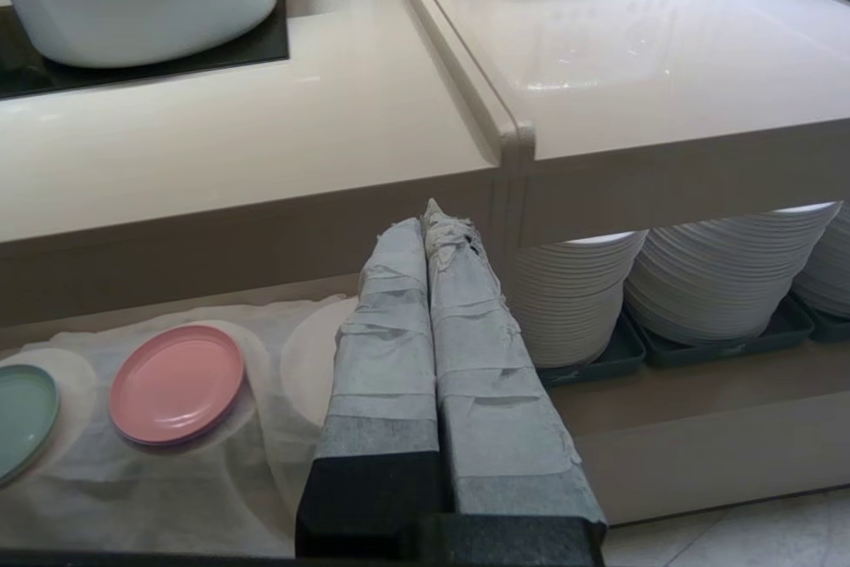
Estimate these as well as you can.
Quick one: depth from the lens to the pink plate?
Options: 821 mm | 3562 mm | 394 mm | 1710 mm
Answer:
821 mm
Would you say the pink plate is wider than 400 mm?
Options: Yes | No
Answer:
No
